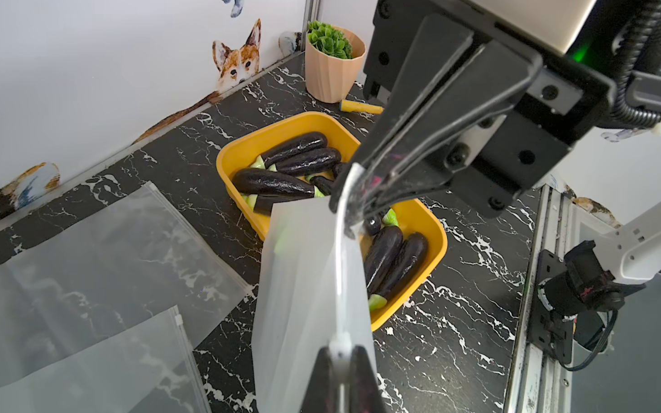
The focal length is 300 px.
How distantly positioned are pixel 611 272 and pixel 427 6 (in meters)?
0.483

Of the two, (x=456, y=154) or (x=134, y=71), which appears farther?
(x=134, y=71)

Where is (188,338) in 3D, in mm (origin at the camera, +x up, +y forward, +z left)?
(-157, 405, 180)

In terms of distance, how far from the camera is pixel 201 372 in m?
0.388

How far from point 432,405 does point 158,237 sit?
1.469ft

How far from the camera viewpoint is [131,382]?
14.55 inches

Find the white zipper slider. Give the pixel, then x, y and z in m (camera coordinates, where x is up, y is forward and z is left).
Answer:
(341, 347), at (-0.035, 0.084, -0.003)

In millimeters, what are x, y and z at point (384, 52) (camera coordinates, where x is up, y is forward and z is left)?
(71, 145, -27)

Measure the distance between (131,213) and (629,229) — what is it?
2.323 ft

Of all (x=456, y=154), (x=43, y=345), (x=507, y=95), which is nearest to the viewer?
(x=507, y=95)

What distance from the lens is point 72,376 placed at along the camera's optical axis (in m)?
0.362

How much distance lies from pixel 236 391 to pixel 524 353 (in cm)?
43.4

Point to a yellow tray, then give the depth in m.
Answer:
(435, 251), 0.489 m

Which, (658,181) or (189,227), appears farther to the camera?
(658,181)

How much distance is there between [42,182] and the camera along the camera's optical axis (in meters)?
0.467

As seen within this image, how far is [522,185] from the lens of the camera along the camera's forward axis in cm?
13.4

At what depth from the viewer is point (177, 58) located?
545 mm

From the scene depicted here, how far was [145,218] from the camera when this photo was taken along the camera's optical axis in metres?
0.476

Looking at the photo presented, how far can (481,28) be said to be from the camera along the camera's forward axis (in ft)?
0.347
